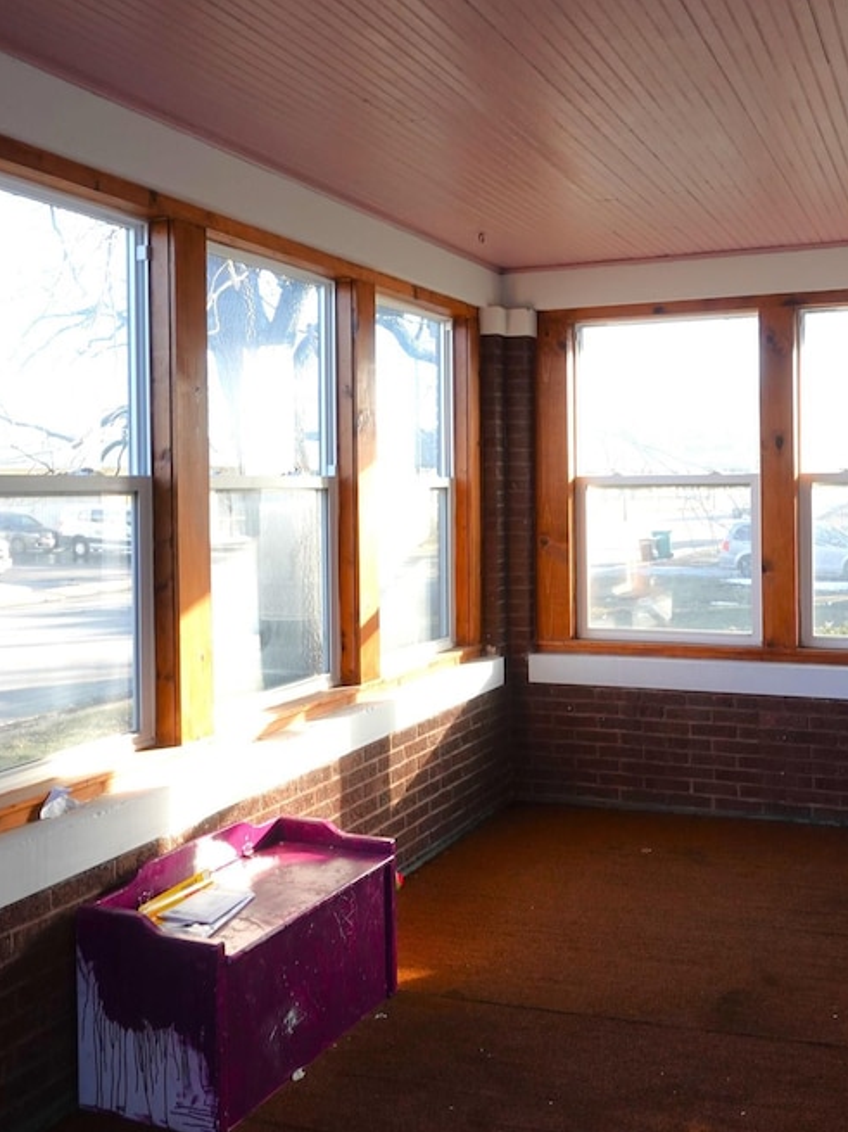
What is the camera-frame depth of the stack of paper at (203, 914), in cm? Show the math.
Edge pixels: (154, 920), (253, 894)
Physical size across the view ≈ 29.3 cm
Size in the image = √((253 - 154)² + (920 - 894)²) = 102 px
Focal length ≈ 1190 px
Distance = focal length × physical size / size in the image = 1190 × 29.3 / 102 = 341.8 cm
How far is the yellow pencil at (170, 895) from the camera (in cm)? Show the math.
Edge pixels: (142, 915), (210, 873)
Physical size across the view ≈ 23.4 cm
Size in the image = √((210 - 142)² + (915 - 873)²) = 80 px
Distance = focal length × physical size / size in the image = 1190 × 23.4 / 80 = 348.1 cm
